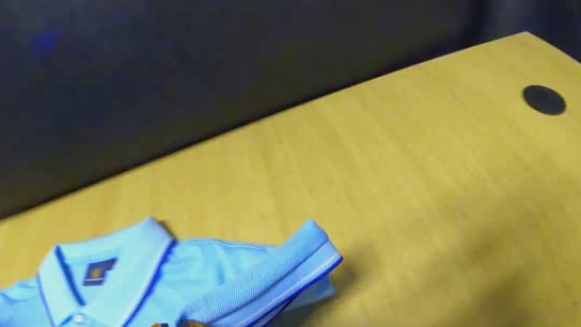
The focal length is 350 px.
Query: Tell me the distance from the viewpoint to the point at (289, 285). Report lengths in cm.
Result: 16.1
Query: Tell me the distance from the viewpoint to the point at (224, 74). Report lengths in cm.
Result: 34.2
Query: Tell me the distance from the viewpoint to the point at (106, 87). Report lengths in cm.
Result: 30.7
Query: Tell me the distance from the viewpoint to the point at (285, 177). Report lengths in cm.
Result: 32.0
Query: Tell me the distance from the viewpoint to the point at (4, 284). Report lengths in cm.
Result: 28.3
